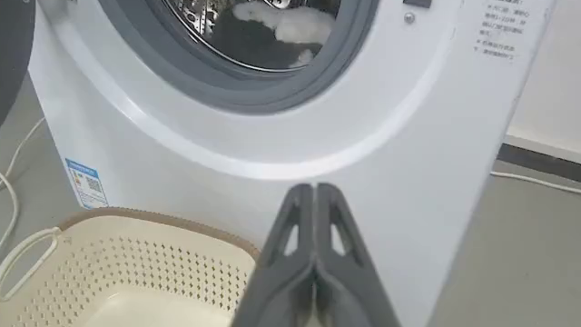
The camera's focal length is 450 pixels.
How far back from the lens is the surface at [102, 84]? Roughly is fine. 58cm or so.
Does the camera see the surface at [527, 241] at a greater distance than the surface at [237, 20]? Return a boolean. True
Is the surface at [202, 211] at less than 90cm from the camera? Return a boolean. True
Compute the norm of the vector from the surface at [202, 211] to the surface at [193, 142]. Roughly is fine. I'd say 11cm.
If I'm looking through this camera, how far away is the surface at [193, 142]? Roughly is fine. The surface at [193, 142] sits about 58cm away.
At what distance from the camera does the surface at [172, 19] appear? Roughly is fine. Depth: 58cm.
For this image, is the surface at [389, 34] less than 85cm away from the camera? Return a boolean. True
